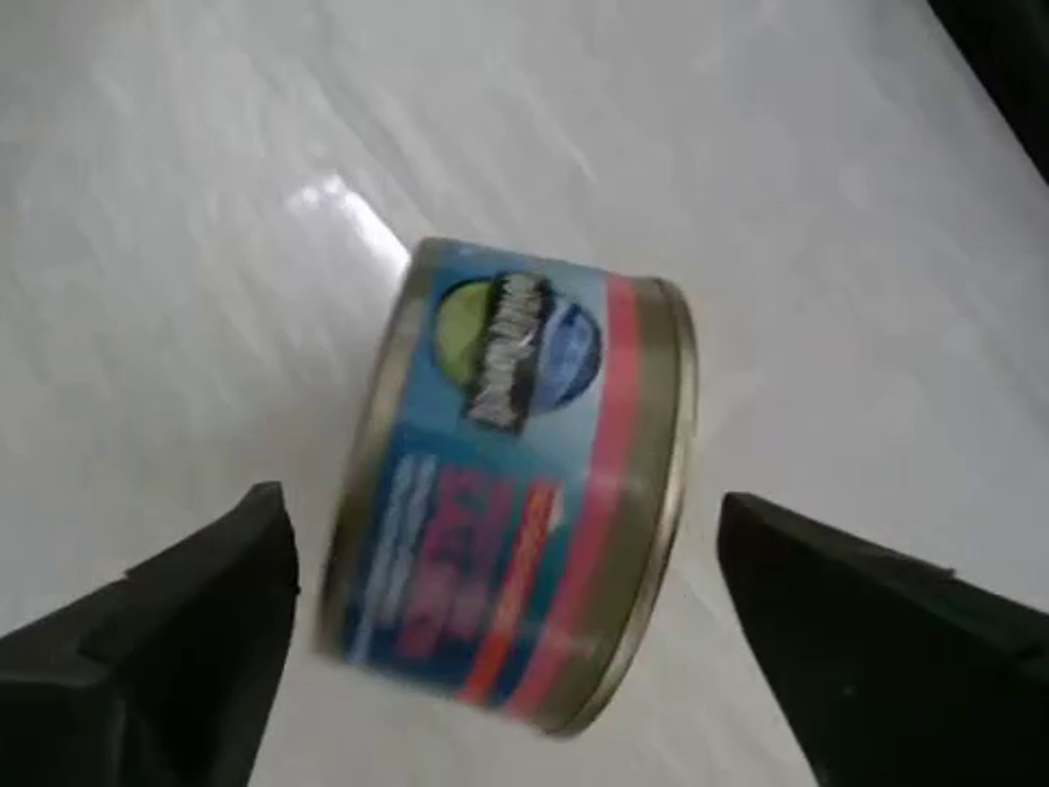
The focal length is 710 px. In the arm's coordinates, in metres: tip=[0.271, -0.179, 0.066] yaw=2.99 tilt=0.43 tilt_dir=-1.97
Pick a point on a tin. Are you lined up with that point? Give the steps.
Tin: at (521, 521)
Going straight down, the gripper lands at: (522, 518)
Offset right in the image ≈ -0.005 m
Offset up in the image ≈ 0.002 m
Image right, in the arm's axes = (cos(yaw), sin(yaw)) = (cos(2.99), sin(2.99)) = (-0.989, 0.151)
Image up, in the arm's axes = (-sin(yaw), cos(yaw)) = (-0.151, -0.989)
Move = offset right × image right + offset up × image up = -0.005 × (-0.989, 0.151) + 0.002 × (-0.151, -0.989) = (0.005, -0.003) m
New position = tip + move = (0.271, -0.179) + (0.005, -0.003) = (0.276, -0.182) m
Distance to move = √(0.005² + (-0.003)²) = 0.006 m
Lined up (within 0.02 m)? 0.006 < 0.02, so yes
